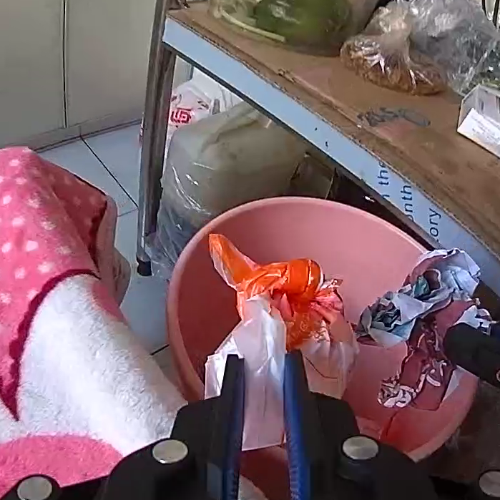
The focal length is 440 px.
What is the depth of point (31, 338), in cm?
19.1
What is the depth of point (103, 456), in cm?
16.6
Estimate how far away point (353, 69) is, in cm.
42.6
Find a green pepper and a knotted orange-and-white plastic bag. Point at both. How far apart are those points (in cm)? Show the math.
Green pepper: pixel (302, 11), depth ≈ 41.7 cm
Knotted orange-and-white plastic bag: pixel (286, 301), depth ≈ 14.5 cm
Gap in the image plane ≈ 27.9 cm
Depth gap = 41.7 − 14.5 = 27.2 cm
Straight-line distance = √(gap in the image plane² + depth gap²) = √(27.9² + 27.2²) = 39.0 cm
